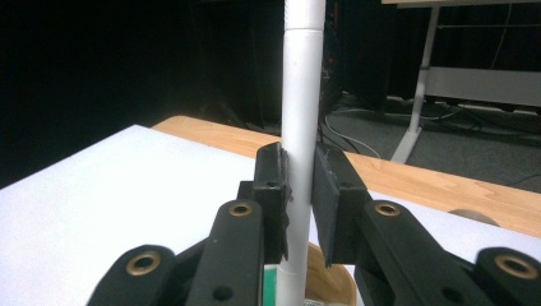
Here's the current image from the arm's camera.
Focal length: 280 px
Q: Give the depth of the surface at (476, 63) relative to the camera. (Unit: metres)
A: 1.360 m
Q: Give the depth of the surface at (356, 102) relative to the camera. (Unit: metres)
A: 2.032 m
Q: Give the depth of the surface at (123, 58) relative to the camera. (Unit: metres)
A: 0.962 m
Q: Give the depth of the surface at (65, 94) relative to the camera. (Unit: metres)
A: 0.803 m
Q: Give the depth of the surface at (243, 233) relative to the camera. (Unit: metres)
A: 0.062 m
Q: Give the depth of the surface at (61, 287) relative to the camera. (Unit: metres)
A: 0.245 m
